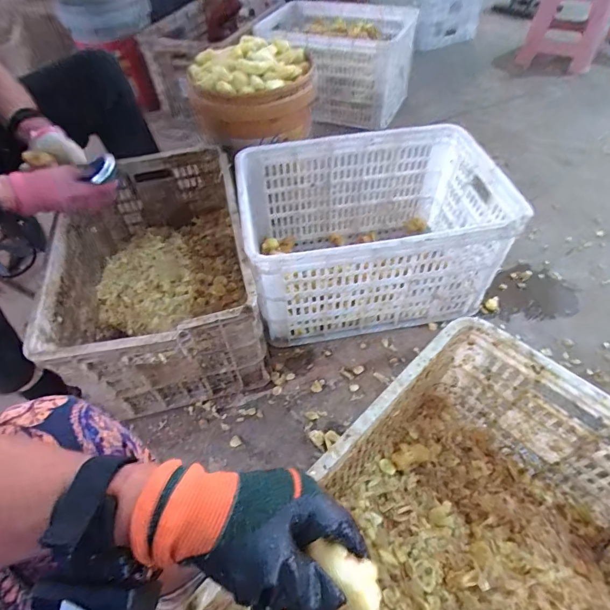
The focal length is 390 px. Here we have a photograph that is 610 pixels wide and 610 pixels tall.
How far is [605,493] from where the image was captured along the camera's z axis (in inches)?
21.84

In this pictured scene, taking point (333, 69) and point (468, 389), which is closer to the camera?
point (468, 389)

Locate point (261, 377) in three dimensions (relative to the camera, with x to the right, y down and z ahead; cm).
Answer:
(-8.9, 14.8, 78.7)

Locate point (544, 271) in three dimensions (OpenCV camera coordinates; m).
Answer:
(0.604, -0.084, 0.974)

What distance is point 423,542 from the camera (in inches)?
22.33

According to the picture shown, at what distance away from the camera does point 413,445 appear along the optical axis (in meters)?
0.647

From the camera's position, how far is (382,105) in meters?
1.390

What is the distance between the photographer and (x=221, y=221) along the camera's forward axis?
98.9 cm

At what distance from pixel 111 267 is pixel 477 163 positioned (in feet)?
2.771

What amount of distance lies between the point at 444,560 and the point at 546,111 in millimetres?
1660

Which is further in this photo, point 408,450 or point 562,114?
point 562,114

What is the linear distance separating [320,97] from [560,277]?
38.77 inches

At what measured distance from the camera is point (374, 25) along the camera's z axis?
1.476m

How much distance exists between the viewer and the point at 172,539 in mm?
211

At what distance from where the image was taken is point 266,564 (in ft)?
0.685

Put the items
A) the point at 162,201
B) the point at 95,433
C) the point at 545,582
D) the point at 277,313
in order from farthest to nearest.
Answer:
the point at 162,201 → the point at 277,313 → the point at 545,582 → the point at 95,433

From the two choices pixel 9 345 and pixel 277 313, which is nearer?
pixel 9 345

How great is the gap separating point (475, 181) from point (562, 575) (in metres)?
0.721

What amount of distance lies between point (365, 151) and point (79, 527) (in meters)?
0.890

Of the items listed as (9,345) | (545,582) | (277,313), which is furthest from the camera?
(277,313)

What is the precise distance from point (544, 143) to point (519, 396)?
1210 millimetres

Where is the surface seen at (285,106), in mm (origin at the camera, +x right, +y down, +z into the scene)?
(-44, -454, 884)

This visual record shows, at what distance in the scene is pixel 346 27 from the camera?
1.480 metres
